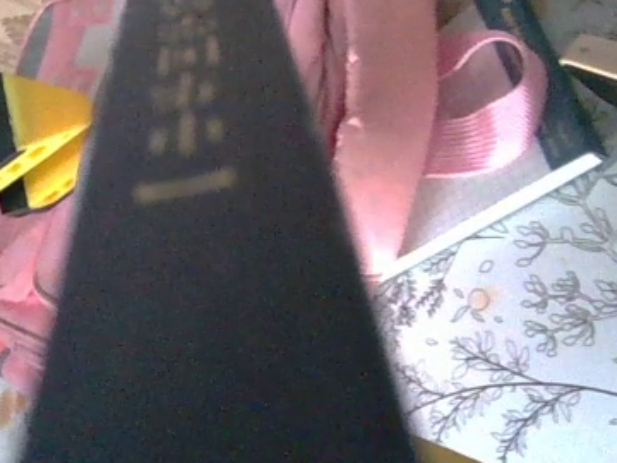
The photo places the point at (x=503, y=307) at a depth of 27.3 cm.
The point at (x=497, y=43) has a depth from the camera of 26.9 cm.
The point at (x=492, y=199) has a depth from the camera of 28.0 cm.
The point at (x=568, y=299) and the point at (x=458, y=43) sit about 10.8 cm from each other.
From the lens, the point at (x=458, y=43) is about 27.8 cm away.
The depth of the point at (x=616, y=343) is 24.1 cm.
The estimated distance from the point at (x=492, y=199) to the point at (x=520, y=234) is 1.7 cm.
